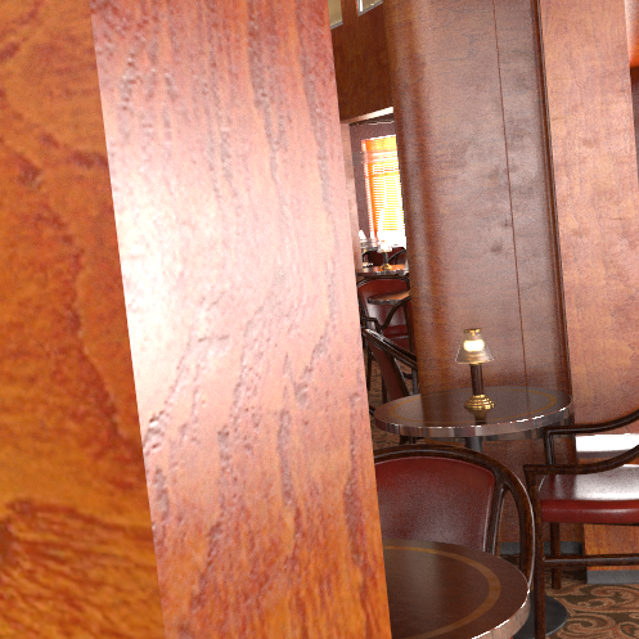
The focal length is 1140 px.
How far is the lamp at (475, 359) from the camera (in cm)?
372.1
